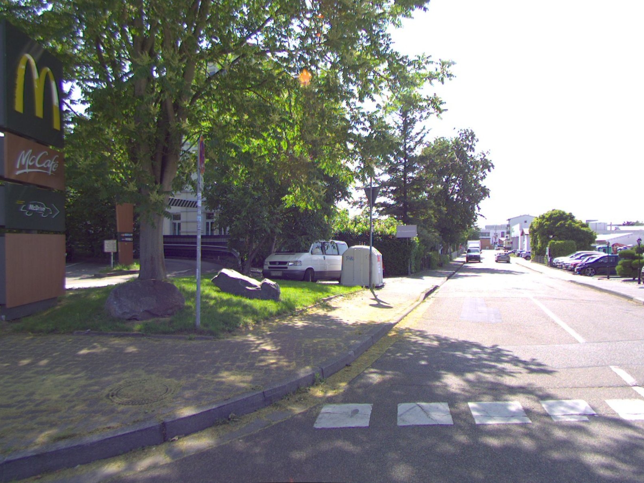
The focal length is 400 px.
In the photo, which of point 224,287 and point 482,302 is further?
point 482,302

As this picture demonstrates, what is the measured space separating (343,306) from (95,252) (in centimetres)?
1834

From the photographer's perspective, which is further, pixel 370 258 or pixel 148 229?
pixel 370 258

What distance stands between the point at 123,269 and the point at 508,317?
13446 millimetres

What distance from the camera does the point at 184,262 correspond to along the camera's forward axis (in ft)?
64.3

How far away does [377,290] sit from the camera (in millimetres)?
13267

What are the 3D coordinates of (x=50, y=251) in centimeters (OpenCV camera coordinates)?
(-483, 18, 682)

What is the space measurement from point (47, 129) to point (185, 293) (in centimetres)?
381

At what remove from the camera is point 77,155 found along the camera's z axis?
7141mm

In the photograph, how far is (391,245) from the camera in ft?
80.4

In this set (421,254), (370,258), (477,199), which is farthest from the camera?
(477,199)

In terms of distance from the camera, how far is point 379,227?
83.1 ft

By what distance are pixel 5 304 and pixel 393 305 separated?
8.17m

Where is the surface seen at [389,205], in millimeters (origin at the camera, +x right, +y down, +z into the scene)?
(5954, -3095, 35702)

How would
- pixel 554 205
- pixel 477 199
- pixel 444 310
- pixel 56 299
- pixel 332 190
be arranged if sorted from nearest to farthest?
pixel 56 299, pixel 444 310, pixel 332 190, pixel 477 199, pixel 554 205

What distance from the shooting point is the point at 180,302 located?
272 inches

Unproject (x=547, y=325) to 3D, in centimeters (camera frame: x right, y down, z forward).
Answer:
(452, 161, 818)

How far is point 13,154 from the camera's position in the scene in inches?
232

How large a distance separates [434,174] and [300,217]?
27489mm

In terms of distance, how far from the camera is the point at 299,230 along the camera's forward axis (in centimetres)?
1574

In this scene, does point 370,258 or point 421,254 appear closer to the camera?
point 370,258

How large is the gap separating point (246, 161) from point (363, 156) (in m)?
2.72

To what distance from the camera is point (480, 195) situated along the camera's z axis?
4116 cm
